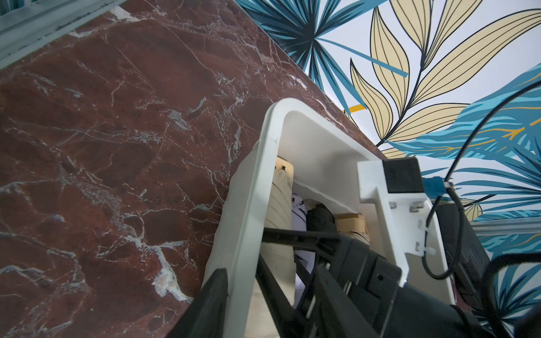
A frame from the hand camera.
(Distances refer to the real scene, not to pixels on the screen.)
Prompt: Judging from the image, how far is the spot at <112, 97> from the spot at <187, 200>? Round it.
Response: 14 cm.

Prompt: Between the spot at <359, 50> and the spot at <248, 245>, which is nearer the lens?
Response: The spot at <248, 245>.

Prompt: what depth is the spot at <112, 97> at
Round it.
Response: 22 cm.

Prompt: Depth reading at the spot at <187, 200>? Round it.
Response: 23 cm.

